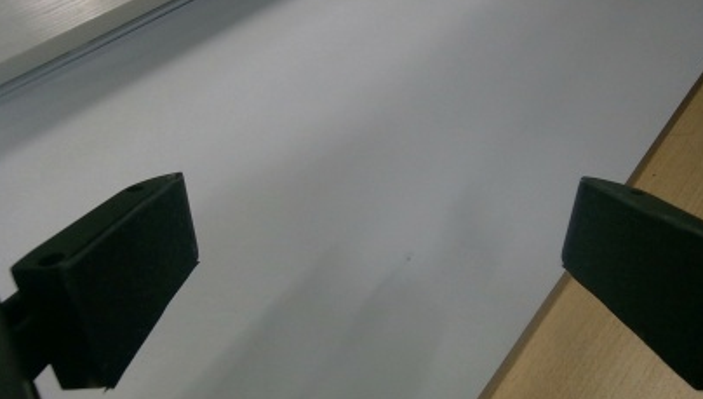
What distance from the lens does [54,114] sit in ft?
0.598

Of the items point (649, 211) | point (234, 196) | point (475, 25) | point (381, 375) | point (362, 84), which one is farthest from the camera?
point (475, 25)

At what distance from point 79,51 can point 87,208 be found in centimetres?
10.2

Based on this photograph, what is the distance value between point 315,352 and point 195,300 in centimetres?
4.6

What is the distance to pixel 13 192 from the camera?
0.518 ft

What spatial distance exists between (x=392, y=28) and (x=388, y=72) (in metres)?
0.037

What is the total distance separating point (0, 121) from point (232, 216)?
0.132 metres

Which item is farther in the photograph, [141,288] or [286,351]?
[286,351]

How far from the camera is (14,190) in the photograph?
0.519 feet

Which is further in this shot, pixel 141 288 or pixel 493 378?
pixel 493 378

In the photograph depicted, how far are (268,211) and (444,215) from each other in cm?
7.0

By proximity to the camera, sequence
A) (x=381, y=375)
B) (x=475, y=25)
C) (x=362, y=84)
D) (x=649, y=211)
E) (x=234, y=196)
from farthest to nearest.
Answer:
(x=475, y=25), (x=362, y=84), (x=234, y=196), (x=381, y=375), (x=649, y=211)

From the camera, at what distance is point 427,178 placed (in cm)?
15.9

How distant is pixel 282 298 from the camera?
13.2cm

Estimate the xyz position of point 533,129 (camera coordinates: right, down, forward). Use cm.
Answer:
(8.4, -3.2, 17.3)

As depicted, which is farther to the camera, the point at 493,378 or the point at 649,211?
the point at 493,378

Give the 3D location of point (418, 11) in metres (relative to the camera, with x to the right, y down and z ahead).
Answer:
(0.040, -0.111, 0.221)

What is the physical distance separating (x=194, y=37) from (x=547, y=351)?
230 mm

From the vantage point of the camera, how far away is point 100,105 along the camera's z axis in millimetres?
184

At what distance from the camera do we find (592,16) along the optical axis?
0.711 ft

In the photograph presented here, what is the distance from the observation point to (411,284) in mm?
134

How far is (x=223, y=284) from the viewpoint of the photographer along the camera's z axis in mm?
135

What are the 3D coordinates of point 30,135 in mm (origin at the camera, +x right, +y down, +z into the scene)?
(-150, -30, 175)
